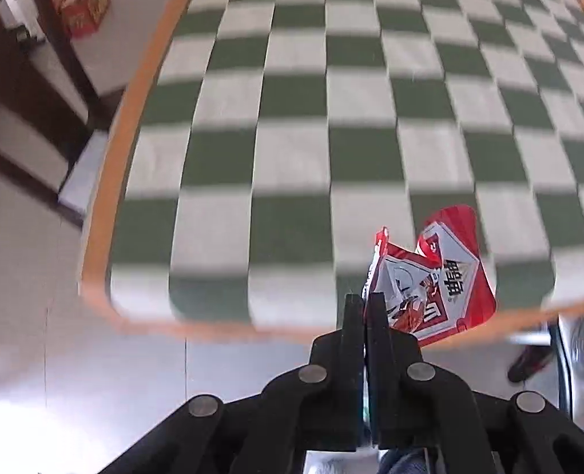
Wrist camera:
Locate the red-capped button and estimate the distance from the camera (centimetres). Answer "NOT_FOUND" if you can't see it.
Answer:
NOT_FOUND
Distance from the checkered desk at 300,98 to point 567,222? Answer "NOT_FOUND" if you can't see it.
Answer:
approximately 31.5 cm
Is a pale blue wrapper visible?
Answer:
no
